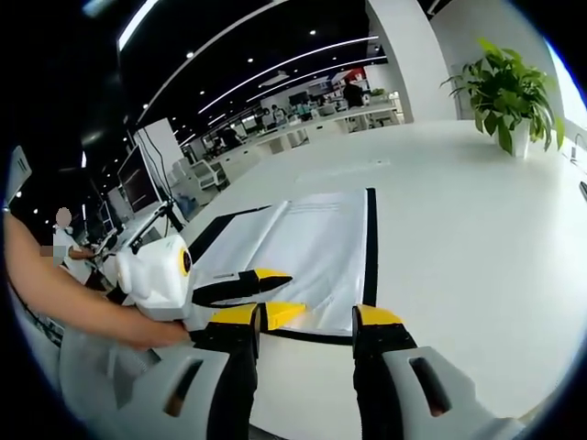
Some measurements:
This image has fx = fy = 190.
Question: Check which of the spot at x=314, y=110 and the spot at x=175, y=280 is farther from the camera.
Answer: the spot at x=314, y=110

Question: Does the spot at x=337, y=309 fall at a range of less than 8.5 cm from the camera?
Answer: no

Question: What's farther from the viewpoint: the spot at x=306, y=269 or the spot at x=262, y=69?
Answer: the spot at x=262, y=69

